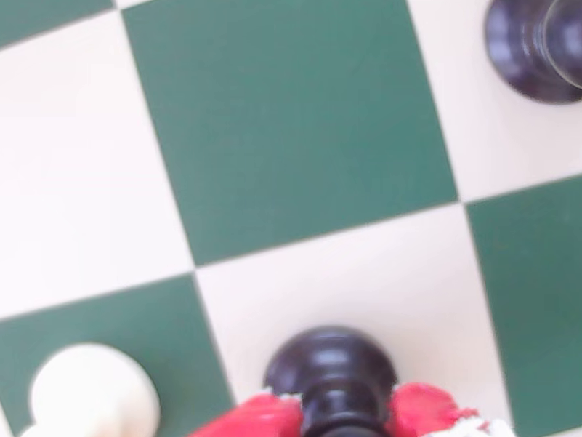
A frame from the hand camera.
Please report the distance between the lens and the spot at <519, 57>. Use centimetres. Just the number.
10.7
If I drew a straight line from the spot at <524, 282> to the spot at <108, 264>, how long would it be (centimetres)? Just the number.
5.7
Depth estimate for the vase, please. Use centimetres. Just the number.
Can't see any vase
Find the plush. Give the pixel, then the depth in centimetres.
No plush in view
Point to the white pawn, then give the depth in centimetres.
<91, 420>, 11.5 cm
